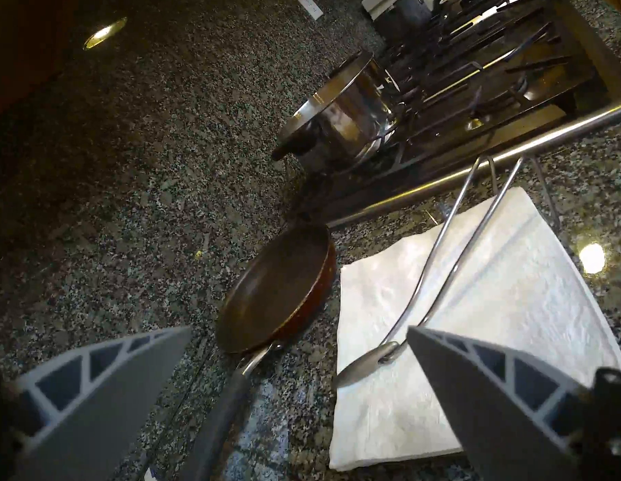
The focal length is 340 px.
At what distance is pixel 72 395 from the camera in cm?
6.6

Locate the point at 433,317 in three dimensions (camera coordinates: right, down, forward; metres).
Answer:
(0.078, 0.049, 0.209)

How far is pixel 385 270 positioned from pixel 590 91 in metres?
0.261

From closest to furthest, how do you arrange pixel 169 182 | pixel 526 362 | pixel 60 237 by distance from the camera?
pixel 526 362
pixel 60 237
pixel 169 182

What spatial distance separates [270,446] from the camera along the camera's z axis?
289mm

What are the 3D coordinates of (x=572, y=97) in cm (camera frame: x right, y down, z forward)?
(24.9, -13.5, 27.9)

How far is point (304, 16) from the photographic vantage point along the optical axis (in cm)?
91.3

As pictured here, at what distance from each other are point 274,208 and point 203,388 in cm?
35.7

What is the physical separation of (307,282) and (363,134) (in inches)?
8.81

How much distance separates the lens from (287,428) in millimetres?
291

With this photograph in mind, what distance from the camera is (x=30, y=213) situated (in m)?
0.383

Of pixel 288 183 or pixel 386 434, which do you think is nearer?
pixel 386 434

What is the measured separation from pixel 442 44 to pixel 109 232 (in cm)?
71.8

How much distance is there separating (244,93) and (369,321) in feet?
1.982

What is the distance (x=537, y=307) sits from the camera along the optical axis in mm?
164

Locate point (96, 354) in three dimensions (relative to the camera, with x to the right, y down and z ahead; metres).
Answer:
(-0.052, 0.028, 0.074)

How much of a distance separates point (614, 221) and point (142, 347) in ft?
0.932

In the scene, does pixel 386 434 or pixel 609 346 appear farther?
pixel 386 434

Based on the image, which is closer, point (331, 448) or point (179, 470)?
point (331, 448)

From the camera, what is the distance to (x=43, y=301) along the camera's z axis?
14.68 inches

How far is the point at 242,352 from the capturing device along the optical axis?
357 mm

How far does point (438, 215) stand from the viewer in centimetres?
34.9

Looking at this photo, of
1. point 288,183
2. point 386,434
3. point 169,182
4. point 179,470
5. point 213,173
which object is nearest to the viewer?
point 386,434
